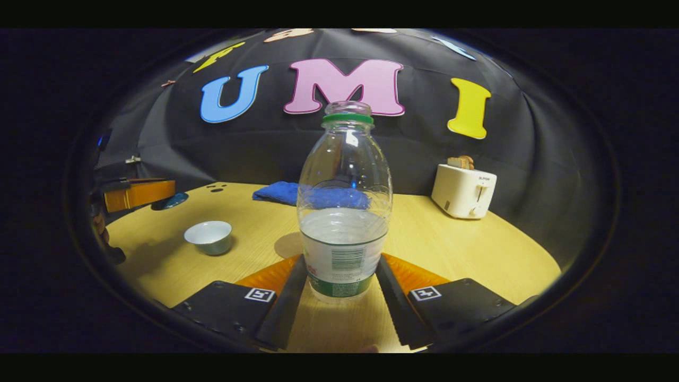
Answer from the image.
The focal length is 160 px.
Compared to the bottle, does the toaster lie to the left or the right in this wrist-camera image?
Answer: right
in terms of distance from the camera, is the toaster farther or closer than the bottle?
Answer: farther
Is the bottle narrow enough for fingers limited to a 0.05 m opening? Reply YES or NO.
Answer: NO
